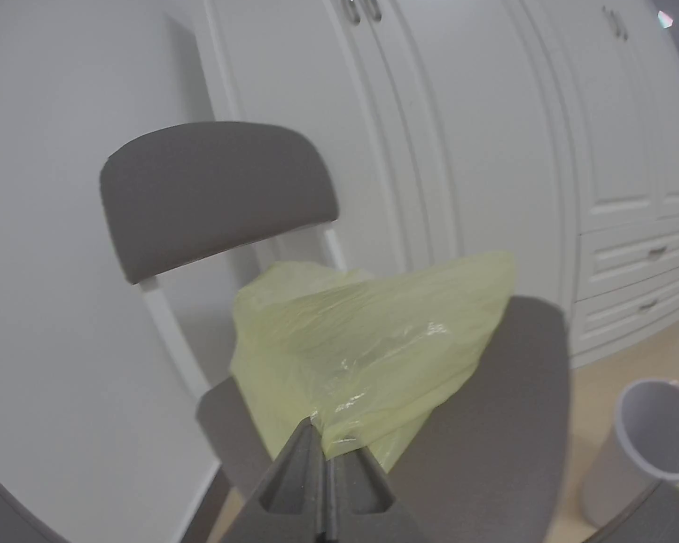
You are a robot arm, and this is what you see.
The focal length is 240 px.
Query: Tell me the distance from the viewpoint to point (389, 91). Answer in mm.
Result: 438 mm.
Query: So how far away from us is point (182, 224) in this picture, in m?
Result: 0.275 m.
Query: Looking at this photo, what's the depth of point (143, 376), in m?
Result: 0.384 m.
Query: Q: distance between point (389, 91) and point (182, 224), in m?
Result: 0.463 m.
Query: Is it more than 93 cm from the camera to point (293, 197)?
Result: Nope.
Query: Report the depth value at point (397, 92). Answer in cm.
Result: 43.7 cm.
